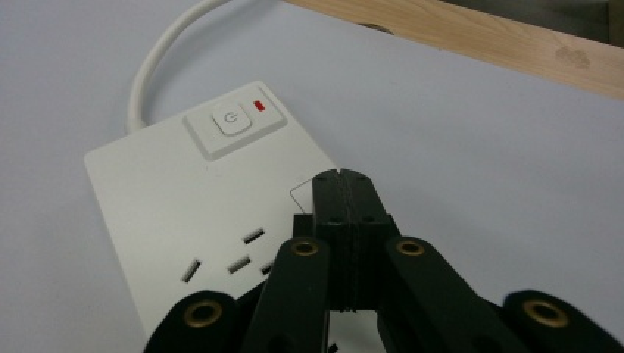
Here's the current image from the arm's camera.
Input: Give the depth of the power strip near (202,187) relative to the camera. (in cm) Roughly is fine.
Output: That's 12 centimetres.
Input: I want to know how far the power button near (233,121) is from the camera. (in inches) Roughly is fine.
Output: Roughly 5 inches.
